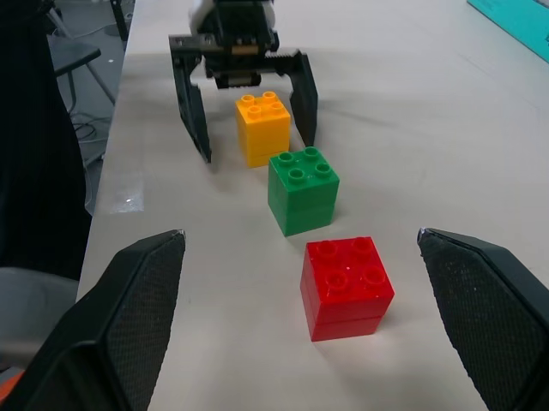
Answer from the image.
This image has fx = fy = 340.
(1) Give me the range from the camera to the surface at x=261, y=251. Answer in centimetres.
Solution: Roughly 18.8cm.
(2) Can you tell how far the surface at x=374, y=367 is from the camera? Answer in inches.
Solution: Its depth is about 5.7in.
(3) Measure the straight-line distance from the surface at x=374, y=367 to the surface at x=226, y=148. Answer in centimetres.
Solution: Roughly 17.1cm.
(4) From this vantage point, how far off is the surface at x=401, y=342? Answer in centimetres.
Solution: About 15.2cm from the camera.
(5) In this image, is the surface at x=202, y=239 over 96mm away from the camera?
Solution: Yes
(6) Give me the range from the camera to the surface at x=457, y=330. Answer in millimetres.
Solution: The surface at x=457, y=330 sits about 82mm away.
